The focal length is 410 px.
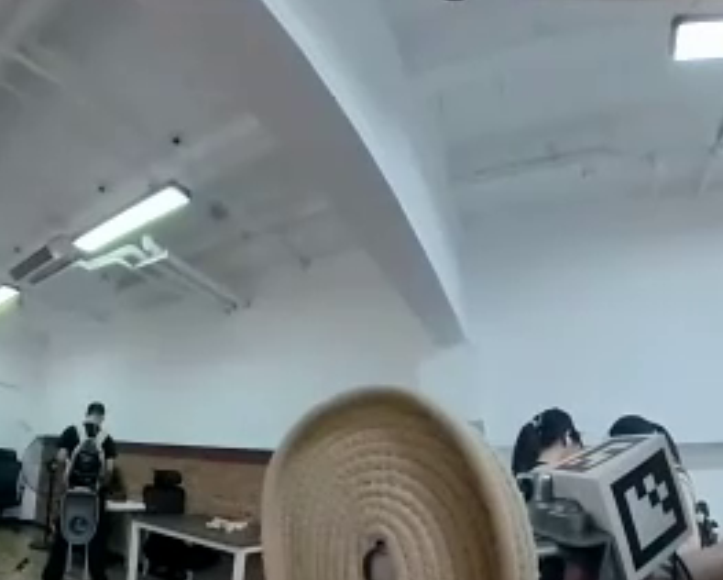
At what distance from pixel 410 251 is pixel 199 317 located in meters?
2.844

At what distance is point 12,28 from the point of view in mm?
1679

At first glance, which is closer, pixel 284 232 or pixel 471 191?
pixel 471 191

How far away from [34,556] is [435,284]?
437.1 centimetres

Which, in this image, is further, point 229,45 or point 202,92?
point 202,92

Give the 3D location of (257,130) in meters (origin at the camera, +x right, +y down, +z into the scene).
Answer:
(-0.631, -1.073, 2.730)

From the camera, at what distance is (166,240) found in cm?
350.3

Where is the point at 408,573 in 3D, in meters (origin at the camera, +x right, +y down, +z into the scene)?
(0.031, 0.133, 0.179)

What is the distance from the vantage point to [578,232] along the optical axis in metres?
3.018

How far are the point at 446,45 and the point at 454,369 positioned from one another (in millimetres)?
1860

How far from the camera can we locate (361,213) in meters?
1.554

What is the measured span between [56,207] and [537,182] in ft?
12.615

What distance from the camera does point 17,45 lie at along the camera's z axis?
1.824 metres

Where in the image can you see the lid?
[397, 518]

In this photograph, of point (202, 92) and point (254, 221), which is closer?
point (202, 92)

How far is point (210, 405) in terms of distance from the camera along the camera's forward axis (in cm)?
357.6

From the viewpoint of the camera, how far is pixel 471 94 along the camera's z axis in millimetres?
2539

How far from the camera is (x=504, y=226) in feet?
10.494
